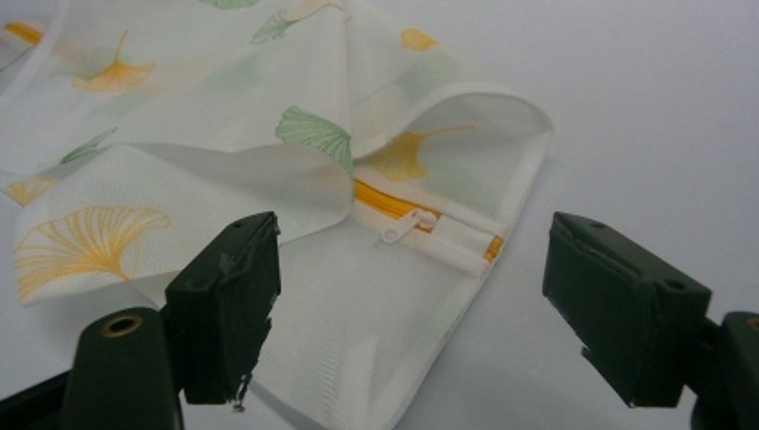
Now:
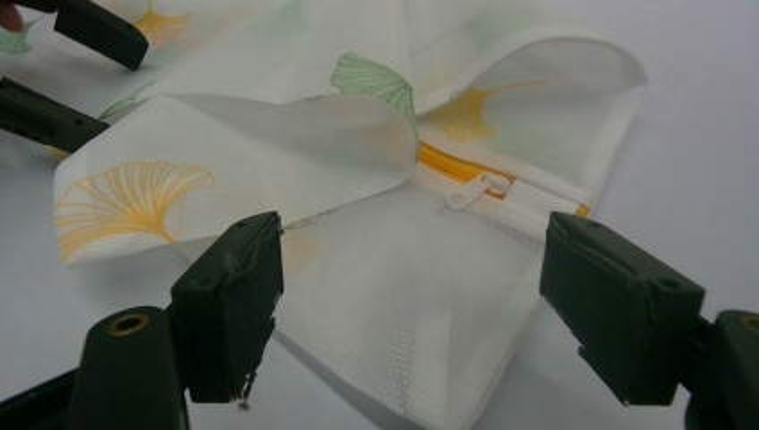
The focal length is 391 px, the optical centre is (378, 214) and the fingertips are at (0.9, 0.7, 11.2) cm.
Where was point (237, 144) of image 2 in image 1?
[190, 188]
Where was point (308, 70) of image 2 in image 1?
[257, 122]
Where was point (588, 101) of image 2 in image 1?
[506, 144]
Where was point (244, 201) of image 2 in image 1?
[196, 240]
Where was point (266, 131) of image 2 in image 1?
[217, 176]
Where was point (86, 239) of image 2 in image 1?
[45, 279]
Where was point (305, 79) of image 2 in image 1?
[253, 131]
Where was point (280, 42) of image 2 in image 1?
[231, 95]
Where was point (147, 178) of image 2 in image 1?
[105, 220]
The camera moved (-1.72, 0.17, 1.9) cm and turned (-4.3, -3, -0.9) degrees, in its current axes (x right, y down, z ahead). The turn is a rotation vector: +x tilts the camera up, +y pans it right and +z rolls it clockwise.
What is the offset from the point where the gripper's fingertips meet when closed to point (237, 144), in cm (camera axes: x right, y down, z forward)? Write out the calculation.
In image 1: (190, 188)
Lens distortion: small
Without the rotation = (190, 188) rotated by (4.3, 3, 0.9) degrees = (214, 157)
Shift in x = 214 - 237 = -23 px
Pixels from centre = 214 - 378 = -164 px
Depth = (focal length · move right - pixels from centre · move ahead) / shift = (391 · (-1.72) - (-164) · 1.9) / (-23) = (-672.52 - (-311.6)) / (-23) = -360.92 / (-23) = 15.7 cm
Right of the camera = (x - centre x) · depth / focal length = (237 - 378) · 15.7 / 391 = -5.7 cm
Down from the camera = (y - centre y) · depth / focal length = (144 - 214) · 15.7 / 391 = -2.8 cm
Offset = (right, down, depth) - fingertips = (-5.7, -2.8, 15.7) - (0.9, 0.7, 11.2) = (-6.6, -3.5, 4.5) cm
Between the fingers? no
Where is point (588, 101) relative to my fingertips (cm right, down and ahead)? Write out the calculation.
In image 1: (506, 144)
Lens distortion: small
Without the rotation = (506, 144) rotated by (4.3, 3, 0.9) degrees = (533, 114)
Shift in x = 533 - 588 = -55 px
Pixels from centre = 533 - 378 = 155 px
Depth = (focal length · move right - pixels from centre · move ahead) / shift = (391 · (-1.72) - 155 · 1.9) / (-55) = (-672.52 - 294.5) / (-55) = -967.02 / (-55) = 17.6 cm
Right of the camera = (x - centre x) · depth / focal length = (588 - 378) · 17.6 / 391 = 9.5 cm
Down from the camera = (y - centre y) · depth / focal length = (101 - 214) · 17.6 / 391 = -5.1 cm
Offset = (right, down, depth) - fingertips = (9.5, -5.1, 17.6) - (0.9, 0.7, 11.2) = (8.6, -5.8, 6.4) cm
Between the fingers? no
